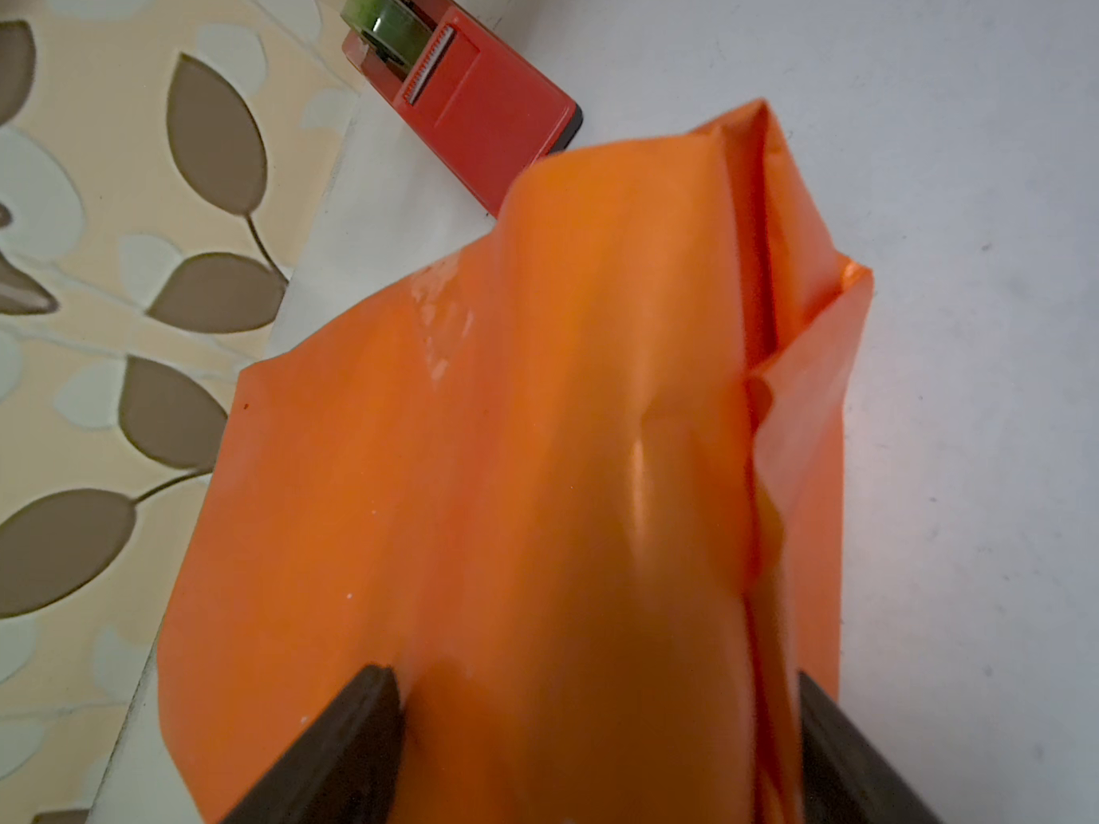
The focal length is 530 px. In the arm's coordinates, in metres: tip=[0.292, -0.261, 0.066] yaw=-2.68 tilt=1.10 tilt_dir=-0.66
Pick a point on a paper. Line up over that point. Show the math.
Paper: pixel (529, 462)
Where the gripper would land: (583, 709)
Offset right in the picture ≈ 0.016 m (measured in the arm's xy plane; from this camera angle, the point appears left of the landing spot)
Offset up in the picture ≈ 0.031 m
Picture right, in the arm's axes = (cos(yaw), sin(yaw)) = (cos(-2.68), sin(-2.68)) = (-0.895, -0.445)
Picture up, in the arm's axes = (-sin(yaw), cos(yaw)) = (0.445, -0.895)
Move = offset right × picture right + offset up × picture up = 0.016 × (-0.895, -0.445) + 0.031 × (0.445, -0.895) = (-0.001, -0.035) m
Target = tip + move = (0.292, -0.261) + (-0.001, -0.035) = (0.291, -0.296) m
Length of the move = √((-0.001)² + (-0.035)²) = 0.035 m
Lined up before moving (within 0.02 m)? 0.035 ≥ 0.02, so no
